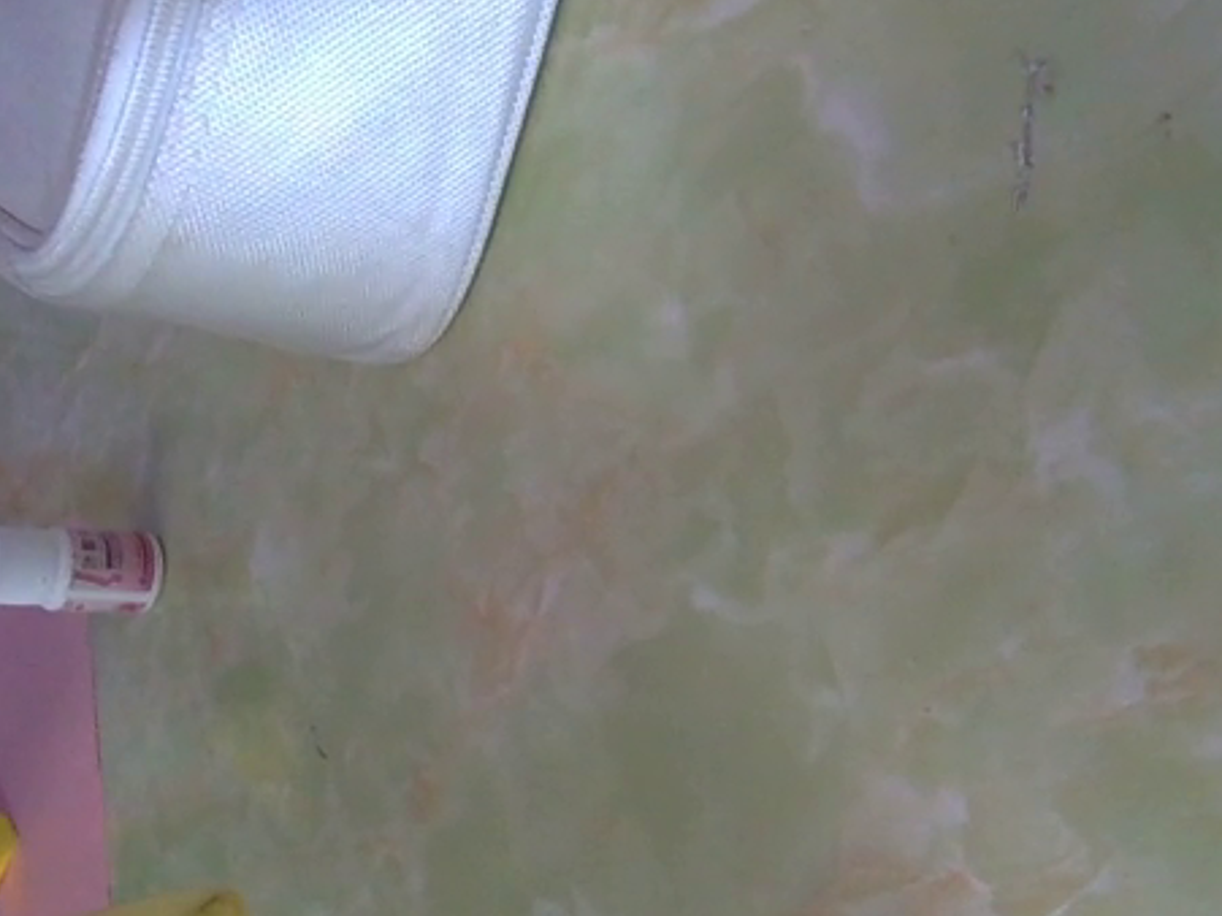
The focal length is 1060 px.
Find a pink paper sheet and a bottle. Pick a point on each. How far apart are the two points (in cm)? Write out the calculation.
Pink paper sheet: at (9, 689), depth ≈ 45.5 cm
Bottle: at (93, 570), depth ≈ 35.6 cm
Gap in the image plane ≈ 11.6 cm
Depth gap = 45.5 - 35.6 = 9.9 cm
Total distance = √(gap in the image plane² + depth gap²) = √(11.6² + 9.9²) = 15.3 cm
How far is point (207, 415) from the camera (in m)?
0.36
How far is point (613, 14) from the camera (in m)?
0.25
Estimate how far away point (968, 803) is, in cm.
18.2
